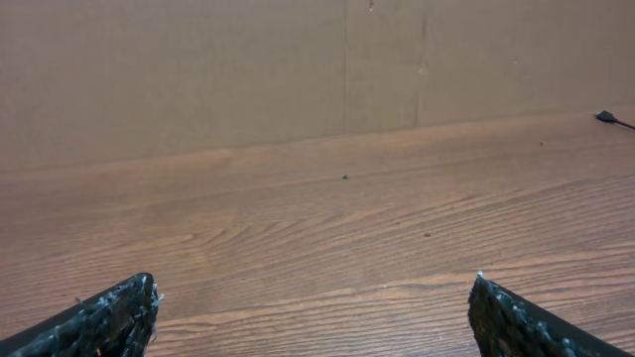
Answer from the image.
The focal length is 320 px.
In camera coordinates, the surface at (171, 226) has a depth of 40.9cm.
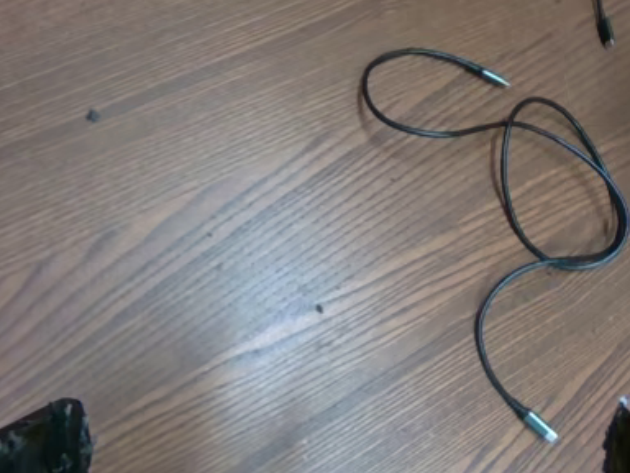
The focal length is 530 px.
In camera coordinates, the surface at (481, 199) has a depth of 46.0cm.
